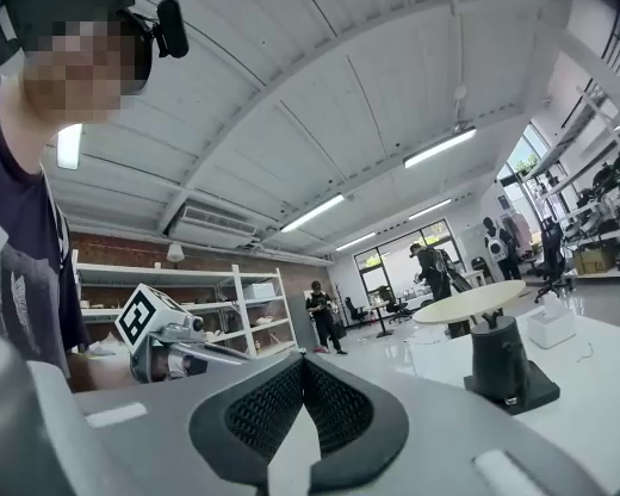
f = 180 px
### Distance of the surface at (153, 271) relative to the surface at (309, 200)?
Around 2.55 m

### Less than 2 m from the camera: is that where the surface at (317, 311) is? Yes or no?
No

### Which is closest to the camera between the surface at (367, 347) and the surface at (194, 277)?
The surface at (194, 277)

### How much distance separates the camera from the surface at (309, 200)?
Around 3.17 m

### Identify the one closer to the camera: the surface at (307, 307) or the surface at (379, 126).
The surface at (379, 126)

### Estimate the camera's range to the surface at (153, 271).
Around 1.55 m

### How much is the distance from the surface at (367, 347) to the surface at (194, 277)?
Around 3.39 m

